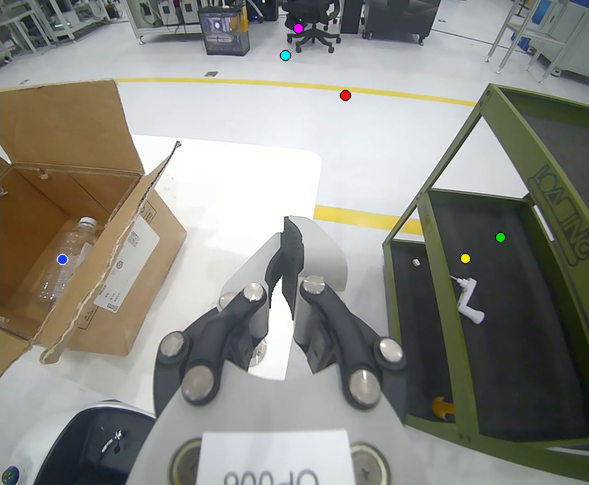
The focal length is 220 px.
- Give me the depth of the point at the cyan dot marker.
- The camera is 2297 millimeters from the point at the cyan dot marker.
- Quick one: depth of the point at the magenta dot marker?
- Looks like 2268 millimeters.
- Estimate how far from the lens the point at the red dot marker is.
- 1845 millimeters, roughly.
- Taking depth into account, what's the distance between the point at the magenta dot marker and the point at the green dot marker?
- Straight line: 2834 millimeters.
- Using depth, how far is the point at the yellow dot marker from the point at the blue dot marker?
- Estimated: 981 millimeters.
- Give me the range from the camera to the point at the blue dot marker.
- Maybe 429 millimeters.
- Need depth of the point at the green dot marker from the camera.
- It's 634 millimeters away.
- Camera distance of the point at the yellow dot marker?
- Looks like 600 millimeters.
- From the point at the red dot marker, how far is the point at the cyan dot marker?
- I get 1013 millimeters.
